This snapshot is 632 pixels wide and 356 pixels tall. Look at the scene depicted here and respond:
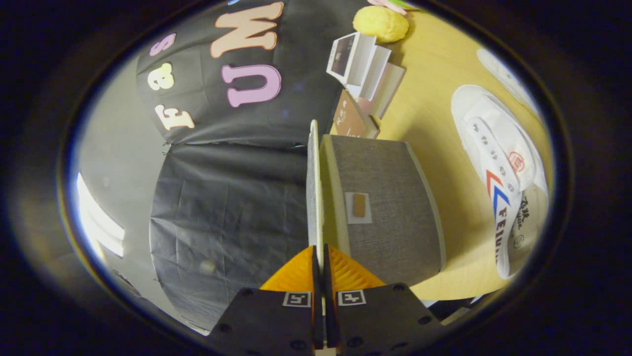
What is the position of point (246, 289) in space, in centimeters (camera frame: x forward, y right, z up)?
(6.1, -3.9, -6.4)

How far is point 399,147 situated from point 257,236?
847 millimetres

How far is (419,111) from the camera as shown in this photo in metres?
0.23

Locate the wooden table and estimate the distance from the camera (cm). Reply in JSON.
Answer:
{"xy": [434, 99], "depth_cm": 18.4}

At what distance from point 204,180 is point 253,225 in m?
0.50

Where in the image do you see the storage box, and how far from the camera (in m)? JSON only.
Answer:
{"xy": [390, 207], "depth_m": 0.186}

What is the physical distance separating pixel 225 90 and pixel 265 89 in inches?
9.16

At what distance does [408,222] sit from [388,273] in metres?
0.08

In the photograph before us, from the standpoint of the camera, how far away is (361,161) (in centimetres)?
21.4

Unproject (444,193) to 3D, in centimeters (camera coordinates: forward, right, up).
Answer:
(19.9, 19.4, -1.6)

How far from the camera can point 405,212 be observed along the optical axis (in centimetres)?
18.8

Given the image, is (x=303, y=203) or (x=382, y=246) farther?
(x=303, y=203)

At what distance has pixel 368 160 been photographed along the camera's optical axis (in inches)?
8.55

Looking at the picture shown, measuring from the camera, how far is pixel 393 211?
18.5 centimetres

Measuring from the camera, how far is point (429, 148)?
0.737ft

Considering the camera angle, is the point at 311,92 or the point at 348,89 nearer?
the point at 348,89

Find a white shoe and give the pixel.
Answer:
(498, 168)

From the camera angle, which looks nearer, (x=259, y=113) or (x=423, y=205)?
(x=423, y=205)

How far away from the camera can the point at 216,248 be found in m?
0.73

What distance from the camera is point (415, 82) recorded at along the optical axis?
0.698ft
